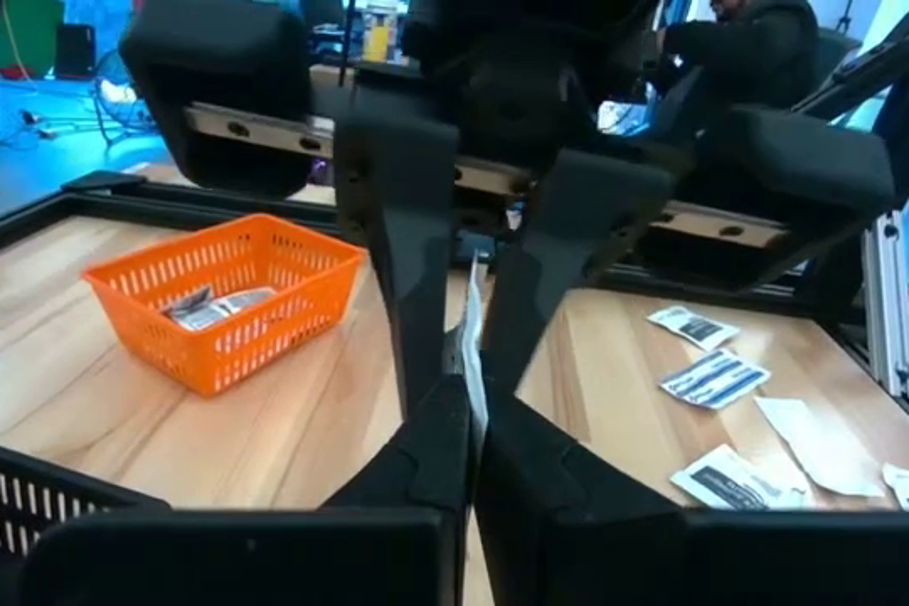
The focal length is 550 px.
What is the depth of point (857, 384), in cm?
41.8
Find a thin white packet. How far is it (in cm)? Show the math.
Pixel: (797, 426)
Endpoints: (770, 399), (856, 496)
Apparent size = √((856 − 770)² + (496 − 399)²) = 130 px
Physical size ≈ 8.3 cm
Depth = focal length × physical size / apparent size = 550 × 8.3 / 130 = 35.1 cm
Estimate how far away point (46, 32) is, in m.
4.123
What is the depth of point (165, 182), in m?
0.643
